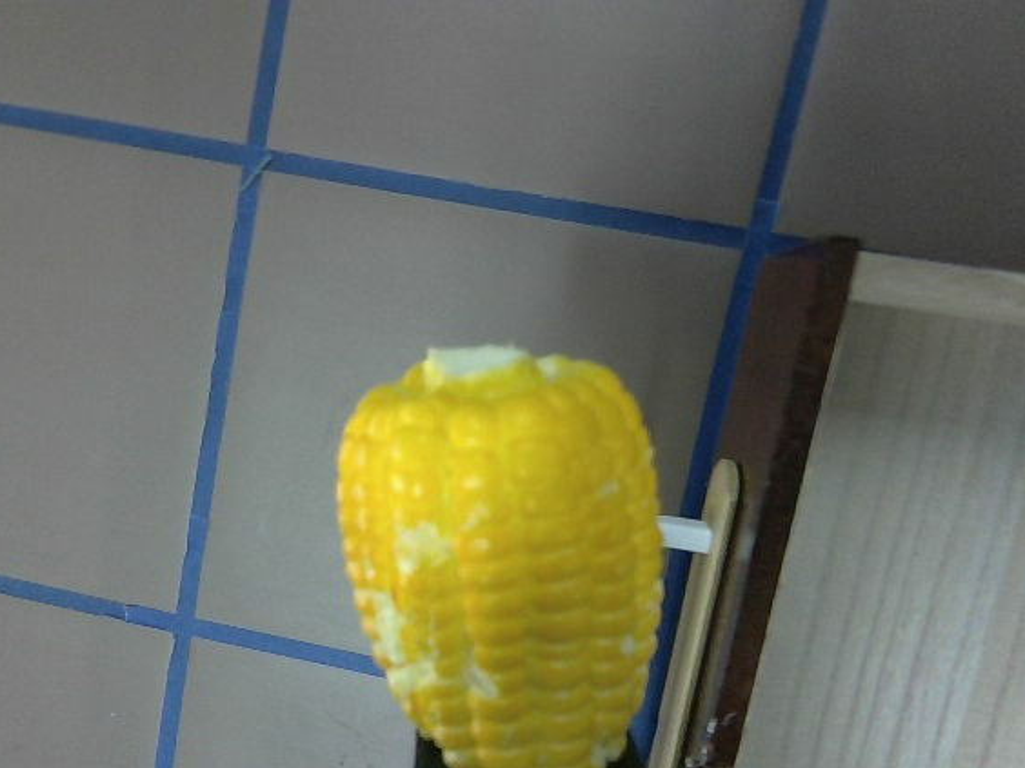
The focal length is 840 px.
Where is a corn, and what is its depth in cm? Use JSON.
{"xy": [495, 494], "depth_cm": 11.3}
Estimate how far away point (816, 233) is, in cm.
38.5
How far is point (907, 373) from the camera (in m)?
0.384
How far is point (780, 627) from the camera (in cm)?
40.3
